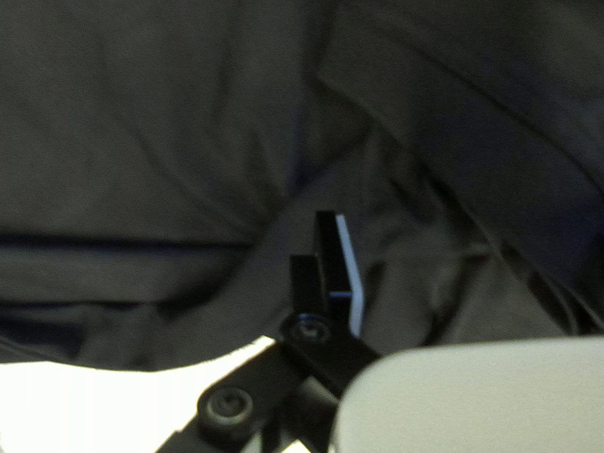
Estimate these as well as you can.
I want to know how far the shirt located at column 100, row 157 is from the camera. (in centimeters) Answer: 25.8 cm
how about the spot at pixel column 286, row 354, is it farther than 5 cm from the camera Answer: Yep
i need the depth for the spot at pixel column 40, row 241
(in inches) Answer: 11.4 in
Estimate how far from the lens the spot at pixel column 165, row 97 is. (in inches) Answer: 9.2 in
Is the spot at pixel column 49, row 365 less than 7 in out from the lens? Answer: Nope
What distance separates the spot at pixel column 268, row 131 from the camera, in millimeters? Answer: 216 mm
